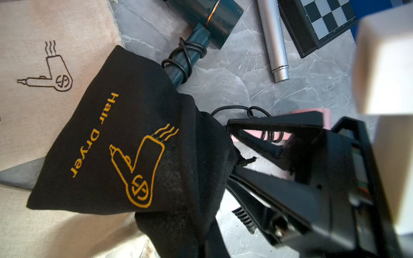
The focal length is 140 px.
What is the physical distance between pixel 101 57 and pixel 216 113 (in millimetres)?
205

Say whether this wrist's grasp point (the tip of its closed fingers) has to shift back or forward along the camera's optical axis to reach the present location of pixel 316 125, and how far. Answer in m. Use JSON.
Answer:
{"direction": "forward", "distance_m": 0.018}

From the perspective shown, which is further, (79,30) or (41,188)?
(79,30)

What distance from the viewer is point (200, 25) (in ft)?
0.757

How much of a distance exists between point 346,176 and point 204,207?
0.090m

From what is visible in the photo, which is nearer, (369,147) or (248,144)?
(369,147)

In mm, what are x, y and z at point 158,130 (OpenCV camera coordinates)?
(-36, 3, 119)

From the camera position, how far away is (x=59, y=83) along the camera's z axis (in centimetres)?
21.0

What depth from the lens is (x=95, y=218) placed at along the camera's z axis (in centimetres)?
20.7

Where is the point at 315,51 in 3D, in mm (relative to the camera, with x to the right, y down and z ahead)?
(277, -171, 352)

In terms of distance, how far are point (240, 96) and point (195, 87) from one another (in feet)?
0.306

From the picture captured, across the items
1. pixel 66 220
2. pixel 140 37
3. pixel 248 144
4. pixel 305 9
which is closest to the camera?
pixel 248 144

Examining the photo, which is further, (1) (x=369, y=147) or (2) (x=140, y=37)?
(2) (x=140, y=37)

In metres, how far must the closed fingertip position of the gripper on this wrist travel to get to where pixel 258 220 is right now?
0.058

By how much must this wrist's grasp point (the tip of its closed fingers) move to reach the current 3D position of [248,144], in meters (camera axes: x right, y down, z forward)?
(0.051, -0.032, 0.063)

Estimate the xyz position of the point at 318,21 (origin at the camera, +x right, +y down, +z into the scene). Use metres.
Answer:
(0.248, -0.210, 0.308)

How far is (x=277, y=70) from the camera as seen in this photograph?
293 millimetres

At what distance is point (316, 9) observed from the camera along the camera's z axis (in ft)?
1.014

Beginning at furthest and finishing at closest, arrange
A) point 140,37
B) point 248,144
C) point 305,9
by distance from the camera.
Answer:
point 305,9
point 140,37
point 248,144

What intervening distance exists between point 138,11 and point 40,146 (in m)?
0.245

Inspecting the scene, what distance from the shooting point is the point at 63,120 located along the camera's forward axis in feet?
0.686

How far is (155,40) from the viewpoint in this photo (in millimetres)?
253

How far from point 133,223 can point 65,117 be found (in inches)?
6.79

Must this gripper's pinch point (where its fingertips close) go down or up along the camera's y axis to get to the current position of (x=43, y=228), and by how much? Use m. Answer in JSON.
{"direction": "down", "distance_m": 0.075}

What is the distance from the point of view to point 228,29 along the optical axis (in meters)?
0.227

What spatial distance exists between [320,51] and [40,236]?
2.016 ft

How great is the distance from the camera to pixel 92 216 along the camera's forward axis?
20.6 centimetres
